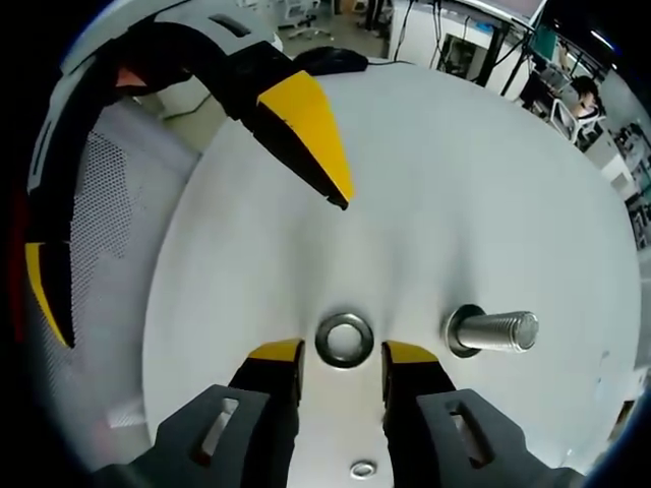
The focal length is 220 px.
deeper of point [479, 403] and the large bolt:
The large bolt
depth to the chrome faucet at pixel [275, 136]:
No chrome faucet in this image
white table pixel:
[428, 183]
large washer visible:
True
Euclidean distance point [180, 383] to point [342, 192]:
17.8 centimetres
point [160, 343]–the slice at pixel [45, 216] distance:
Not in this picture
